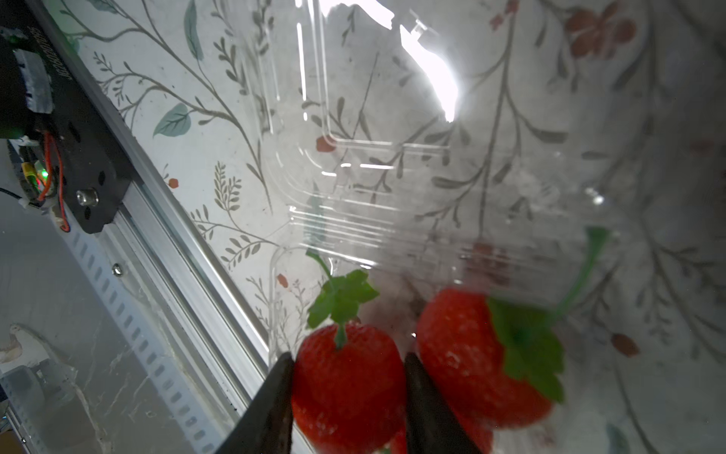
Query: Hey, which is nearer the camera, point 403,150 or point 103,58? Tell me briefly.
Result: That's point 403,150.
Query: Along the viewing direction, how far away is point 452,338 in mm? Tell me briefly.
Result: About 82 millimetres from the camera.
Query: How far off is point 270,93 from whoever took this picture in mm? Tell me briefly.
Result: Somewhere near 116 millimetres.
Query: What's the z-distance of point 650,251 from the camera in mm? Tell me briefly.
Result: Point 650,251 sits about 78 millimetres away.
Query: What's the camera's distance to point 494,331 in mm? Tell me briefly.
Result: About 80 millimetres.
